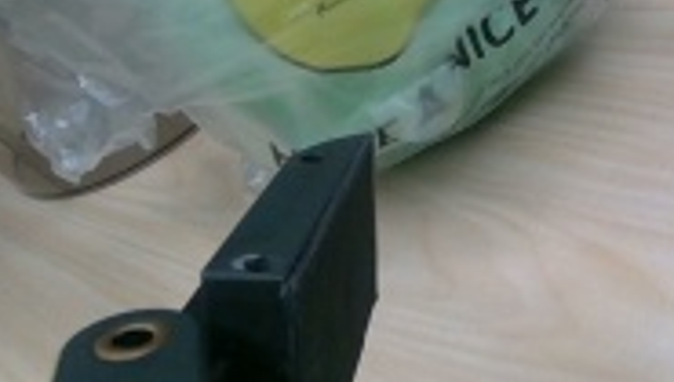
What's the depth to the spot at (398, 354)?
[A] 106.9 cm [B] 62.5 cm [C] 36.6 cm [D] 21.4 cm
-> [D] 21.4 cm
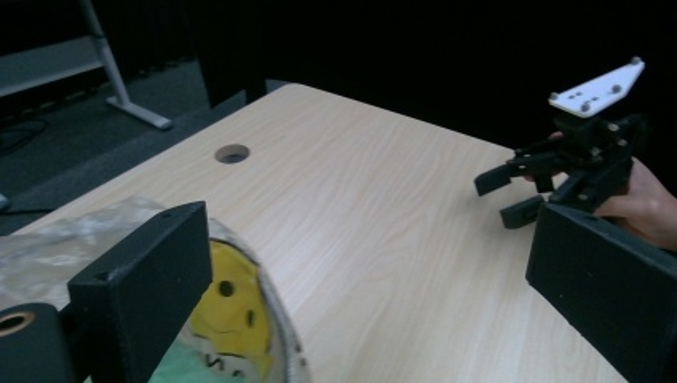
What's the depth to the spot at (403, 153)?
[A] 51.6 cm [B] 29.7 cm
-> [A] 51.6 cm
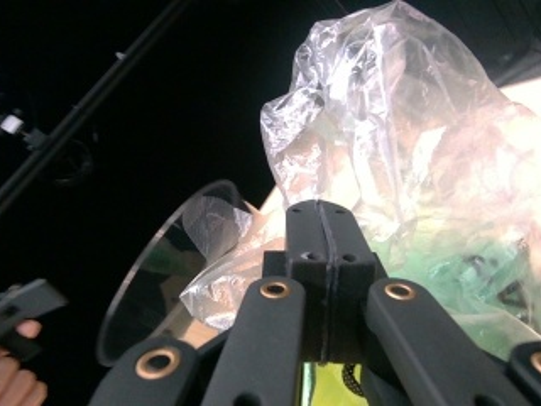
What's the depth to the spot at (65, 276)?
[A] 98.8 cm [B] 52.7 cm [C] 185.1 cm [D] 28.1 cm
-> [A] 98.8 cm
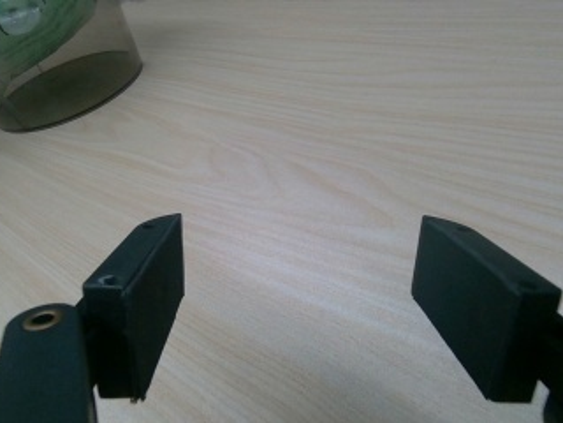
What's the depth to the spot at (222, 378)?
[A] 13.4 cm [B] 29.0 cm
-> [A] 13.4 cm
